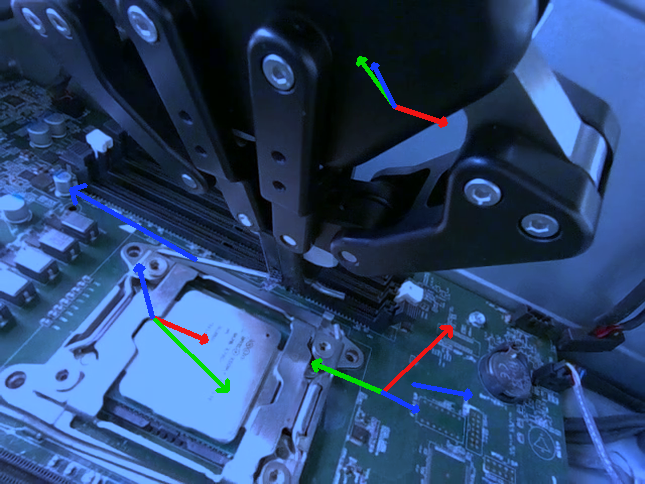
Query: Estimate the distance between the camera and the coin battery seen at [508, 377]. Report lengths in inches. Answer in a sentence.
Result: The camera is separated from the coin battery seen at [508, 377] by 7 inches.
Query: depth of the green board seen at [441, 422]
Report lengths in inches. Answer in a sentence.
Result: The green board seen at [441, 422] sits 6 inches from the camera.
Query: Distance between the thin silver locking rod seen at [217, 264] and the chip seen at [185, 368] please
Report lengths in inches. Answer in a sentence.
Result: The distance from the thin silver locking rod seen at [217, 264] to the chip seen at [185, 368] is 2 inches.
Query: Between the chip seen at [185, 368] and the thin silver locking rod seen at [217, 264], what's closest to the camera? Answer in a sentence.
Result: Measured from the camera, the closer of the chip seen at [185, 368] and the thin silver locking rod seen at [217, 264] is the chip.
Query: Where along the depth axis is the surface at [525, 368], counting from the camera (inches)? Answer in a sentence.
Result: The distance from the camera to the surface at [525, 368] is 7 inches.
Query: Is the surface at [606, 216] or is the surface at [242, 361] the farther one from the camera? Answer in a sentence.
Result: Of the two, the surface at [606, 216] and the surface at [242, 361], the farther is the surface at [606, 216].
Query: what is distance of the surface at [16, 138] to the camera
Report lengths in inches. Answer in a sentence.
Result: Looking through the camera, the surface at [16, 138] is about 7 inches away.
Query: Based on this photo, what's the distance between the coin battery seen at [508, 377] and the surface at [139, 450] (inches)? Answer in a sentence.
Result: The distance from the coin battery seen at [508, 377] to the surface at [139, 450] is 6 inches.
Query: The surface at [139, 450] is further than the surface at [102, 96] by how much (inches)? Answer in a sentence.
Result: The front-to-back separation from the surface at [102, 96] back to the surface at [139, 450] is 1 inch.
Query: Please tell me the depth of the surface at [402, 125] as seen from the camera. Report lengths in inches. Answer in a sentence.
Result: The surface at [402, 125] has a depth from the camera of 3 inches.
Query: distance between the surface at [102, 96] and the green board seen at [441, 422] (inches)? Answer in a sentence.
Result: The distance separating the surface at [102, 96] and the green board seen at [441, 422] is roughly 6 inches.
